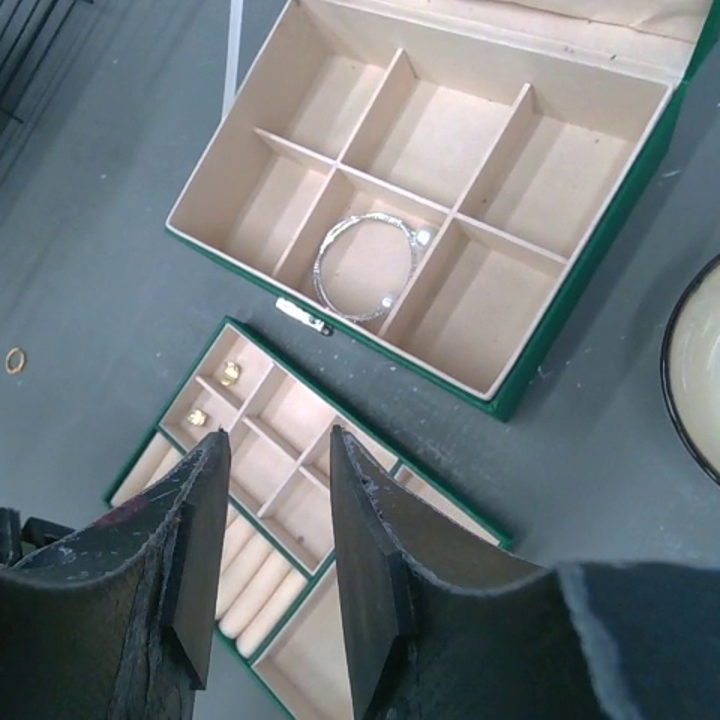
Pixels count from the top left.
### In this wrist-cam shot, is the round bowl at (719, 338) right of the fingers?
Yes

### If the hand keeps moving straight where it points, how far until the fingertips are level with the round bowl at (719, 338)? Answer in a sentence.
Counting only the direction the gripper points, the round bowl at (719, 338) is ahead of the jaw tips by 0.092 m.

